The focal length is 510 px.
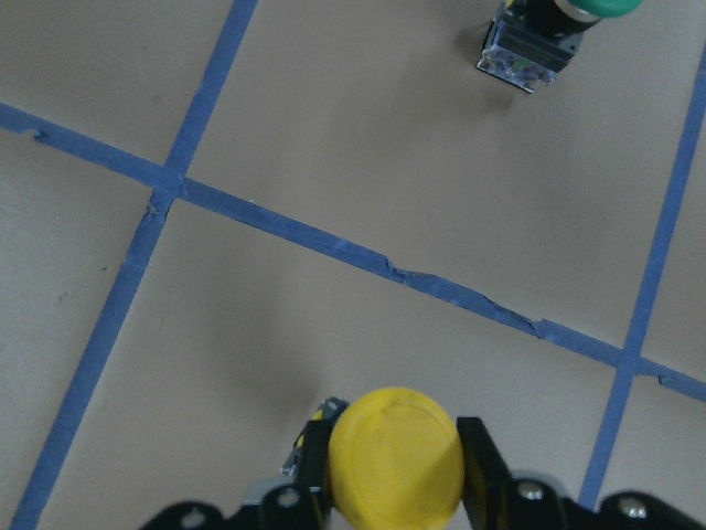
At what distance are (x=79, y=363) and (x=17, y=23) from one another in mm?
148

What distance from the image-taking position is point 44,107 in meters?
0.22

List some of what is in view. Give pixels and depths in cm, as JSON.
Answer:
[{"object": "yellow button", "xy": [397, 464], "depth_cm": 13.8}]

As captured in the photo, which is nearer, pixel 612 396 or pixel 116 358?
pixel 116 358

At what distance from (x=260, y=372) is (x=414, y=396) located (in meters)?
0.10

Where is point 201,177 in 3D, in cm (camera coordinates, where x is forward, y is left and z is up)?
(22.7, 6.8, 4.0)

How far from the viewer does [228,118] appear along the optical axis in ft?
0.75

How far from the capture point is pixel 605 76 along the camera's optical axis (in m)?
0.26

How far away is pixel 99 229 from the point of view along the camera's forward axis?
0.720ft

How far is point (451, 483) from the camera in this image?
138 mm

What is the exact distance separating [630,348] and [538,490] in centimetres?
17.1

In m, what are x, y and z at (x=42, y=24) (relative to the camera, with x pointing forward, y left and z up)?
(0.219, 0.135, 0.104)

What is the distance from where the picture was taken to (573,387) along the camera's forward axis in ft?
0.81

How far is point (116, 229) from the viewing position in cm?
22.0

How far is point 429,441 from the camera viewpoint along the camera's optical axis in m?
0.14

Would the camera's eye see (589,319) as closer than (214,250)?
No

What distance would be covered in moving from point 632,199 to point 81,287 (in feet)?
0.86
